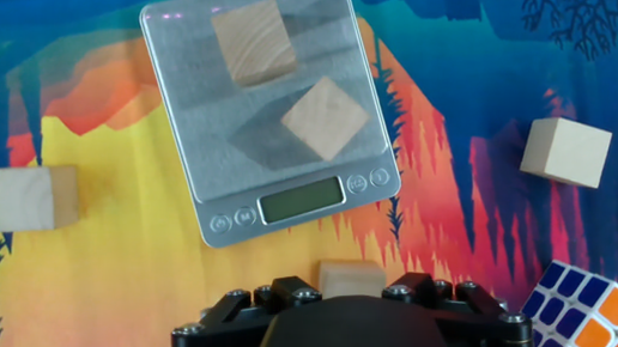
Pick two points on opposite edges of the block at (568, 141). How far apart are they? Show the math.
Actual size ≈ 3.1 cm
Edges: (558, 179), (574, 121)
Apparent size = √((574 - 558)² + (179 - 121)²) = 60 px
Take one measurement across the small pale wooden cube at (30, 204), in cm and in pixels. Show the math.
Actual size ≈ 2.8 cm
Edges: (29, 168), (32, 230)
Apparent size = √((32 - 29)² + (230 - 168)²) = 62 px
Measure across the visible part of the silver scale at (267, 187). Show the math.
Actual size ≈ 10.3 cm
Edges: (172, 129), (369, 72)
Apparent size = √((369 - 172)² + (129 - 72)²) = 205 px
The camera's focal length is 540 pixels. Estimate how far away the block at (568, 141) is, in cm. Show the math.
Depth = focal length · actual size / apparent size = 540 · 3.1 / 60 = 27.9 cm
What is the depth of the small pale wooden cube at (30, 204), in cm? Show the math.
Depth = focal length · actual size / apparent size = 540 · 2.8 / 62 = 24.4 cm
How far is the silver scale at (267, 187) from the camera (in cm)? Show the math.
Depth = focal length · actual size / apparent size = 540 · 10.3 / 205 = 27.1 cm
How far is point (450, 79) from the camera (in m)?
0.303
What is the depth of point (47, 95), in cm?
27.4
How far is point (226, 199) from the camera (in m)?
0.275
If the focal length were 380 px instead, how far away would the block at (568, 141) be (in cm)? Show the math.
Depth = focal length · actual size / apparent size = 380 · 3.1 / 60 = 19.6 cm
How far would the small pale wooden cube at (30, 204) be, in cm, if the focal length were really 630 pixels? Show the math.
Depth = focal length · actual size / apparent size = 630 · 2.8 / 62 = 28.5 cm
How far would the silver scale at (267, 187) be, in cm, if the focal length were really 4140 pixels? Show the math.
Depth = focal length · actual size / apparent size = 4140 · 10.3 / 205 = 208.0 cm
